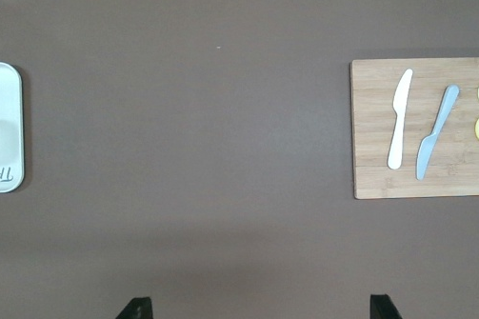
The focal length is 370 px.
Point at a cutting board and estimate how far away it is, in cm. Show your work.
Pixel: (467, 167)
Edges: (444, 58), (448, 195)
Size in the image = √((448 − 444)² + (195 − 58)²) = 137 px
Physical size ≈ 23.7 cm
Distance = focal length × physical size / size in the image = 370 × 23.7 / 137 = 64.0 cm
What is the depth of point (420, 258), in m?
0.64
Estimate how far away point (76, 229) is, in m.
0.62
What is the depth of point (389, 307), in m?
0.13
